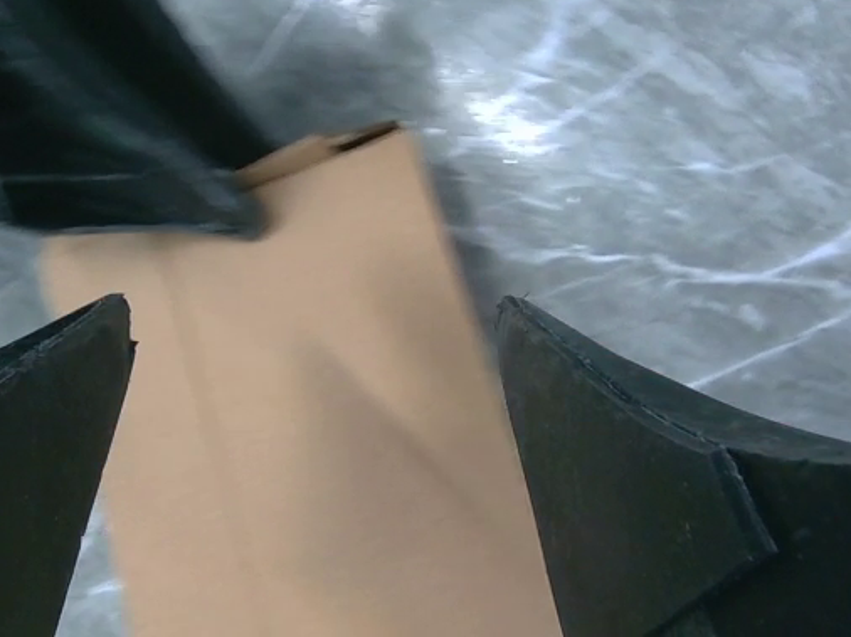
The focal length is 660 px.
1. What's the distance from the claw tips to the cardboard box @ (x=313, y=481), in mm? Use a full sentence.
Distance from the claw tips to the cardboard box is estimated at 83 mm.
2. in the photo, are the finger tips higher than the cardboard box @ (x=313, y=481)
Yes.
